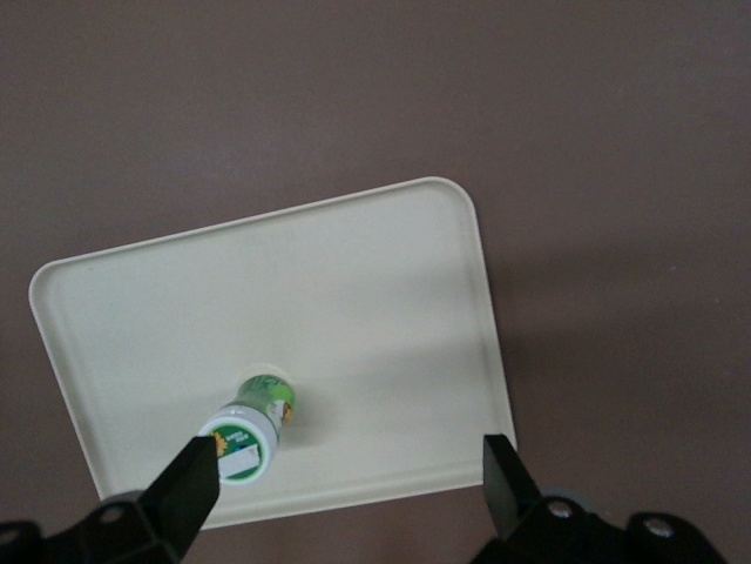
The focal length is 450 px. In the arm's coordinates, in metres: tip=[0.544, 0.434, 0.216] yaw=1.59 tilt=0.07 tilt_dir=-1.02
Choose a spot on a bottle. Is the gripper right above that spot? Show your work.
Bottle: at (249, 427)
Going straight down, the gripper lands at: (385, 303)
Error right in the image: about -0.093 m
Error up in the image: about -0.072 m
Image right, in the arm's axes = (cos(yaw), sin(yaw)) = (cos(1.59), sin(1.59)) = (-0.019, 1.000)
Image up, in the arm's axes = (-sin(yaw), cos(yaw)) = (-1.000, -0.019)
Move = error right * image right + error up * image up = -0.093 * (-0.019, 1.000) + (-0.072) * (-1.000, -0.019) = (0.074, -0.092) m
New position = tip + move = (0.544, 0.434) + (0.074, -0.092) = (0.618, 0.342) m
Length of the move = sqrt(0.074^2 + (-0.092)^2) = 0.118 m
Lined up (within 0.02 m)? 0.118 >= 0.02, so no
